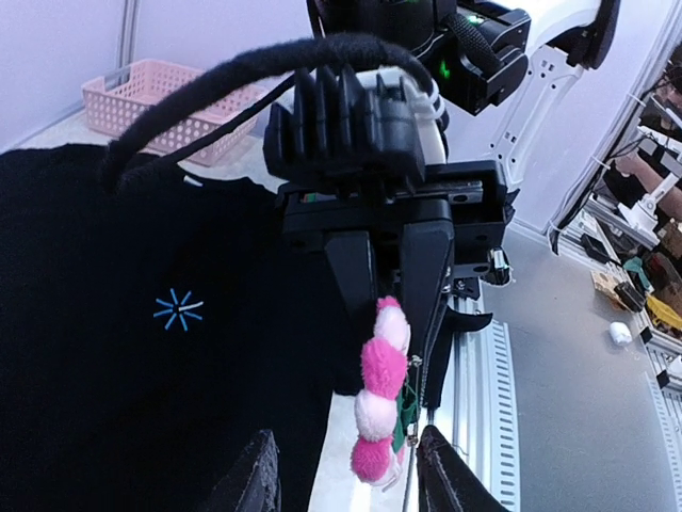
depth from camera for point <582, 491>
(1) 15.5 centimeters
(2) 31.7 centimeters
2
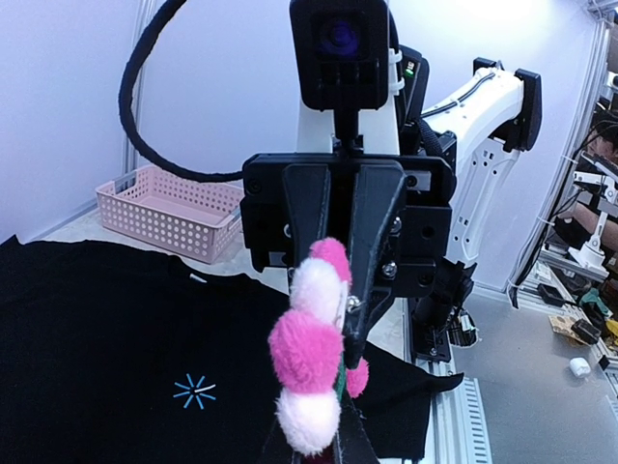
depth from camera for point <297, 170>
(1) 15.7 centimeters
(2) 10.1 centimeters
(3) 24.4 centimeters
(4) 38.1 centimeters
1
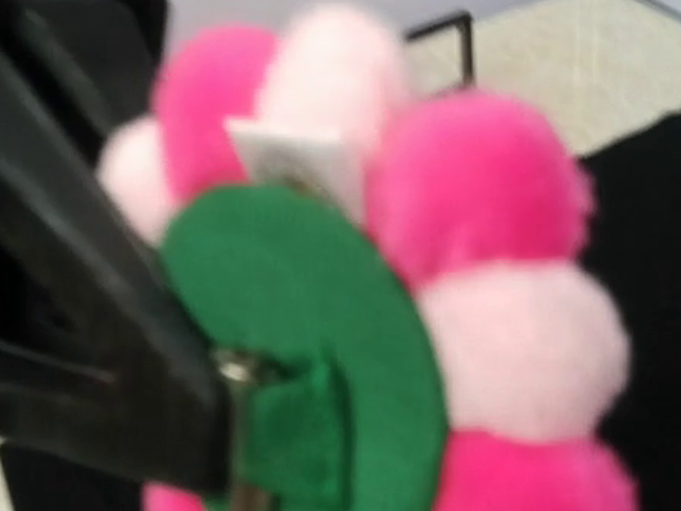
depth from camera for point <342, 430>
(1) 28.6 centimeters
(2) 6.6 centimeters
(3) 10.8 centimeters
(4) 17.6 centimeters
2
